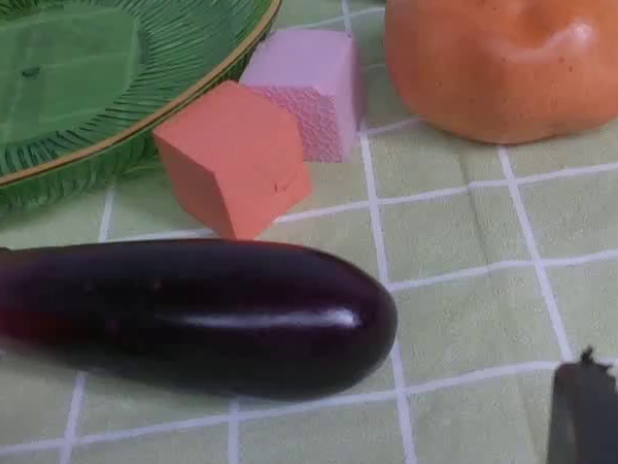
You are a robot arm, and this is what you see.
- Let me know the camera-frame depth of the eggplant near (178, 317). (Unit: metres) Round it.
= 0.25
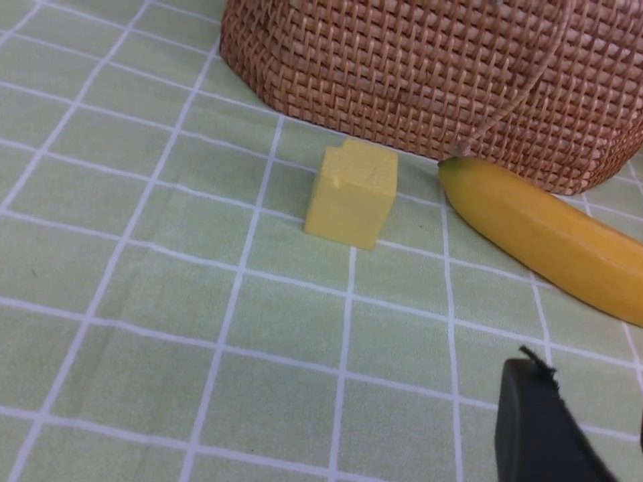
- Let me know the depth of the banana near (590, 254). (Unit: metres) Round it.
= 0.28
